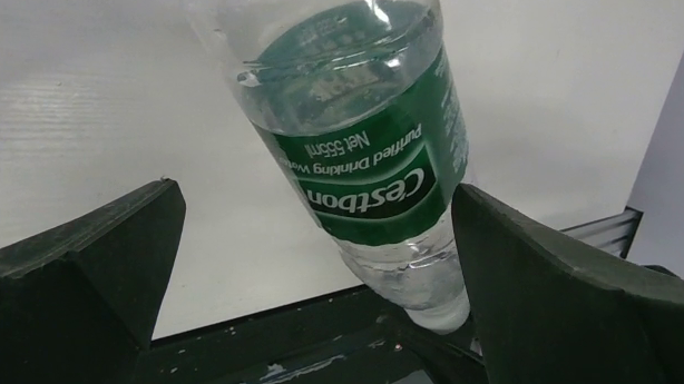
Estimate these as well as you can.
From where the picture was taken, the bottle is about 14.6 cm away.
The horizontal offset in the image from the tool tip to the bottle is 0.5 cm to the right.
